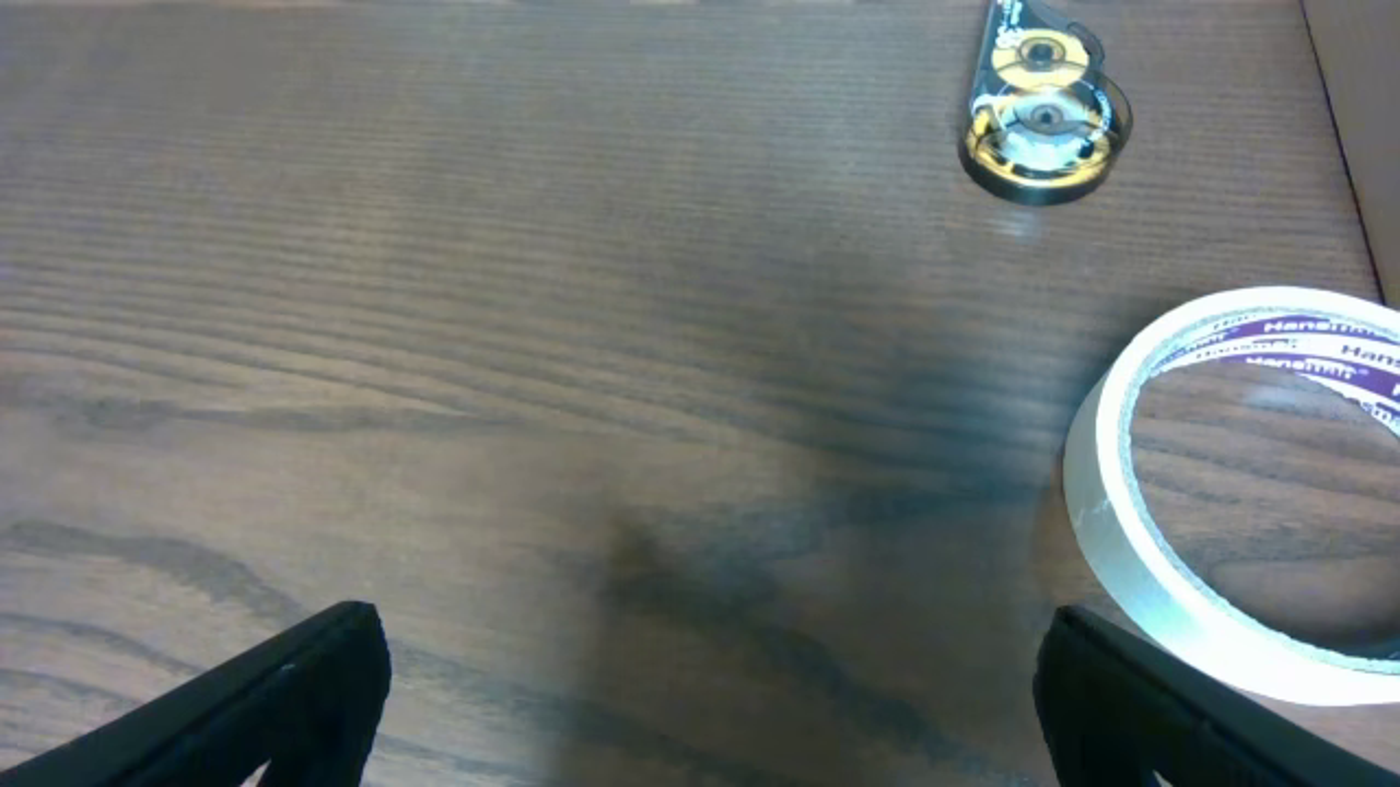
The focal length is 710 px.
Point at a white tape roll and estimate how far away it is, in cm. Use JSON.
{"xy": [1320, 335], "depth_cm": 16.8}
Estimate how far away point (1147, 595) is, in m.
0.147
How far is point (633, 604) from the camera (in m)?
0.178
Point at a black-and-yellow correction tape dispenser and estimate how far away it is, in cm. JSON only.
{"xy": [1046, 108], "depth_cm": 21.3}
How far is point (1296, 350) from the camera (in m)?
0.174
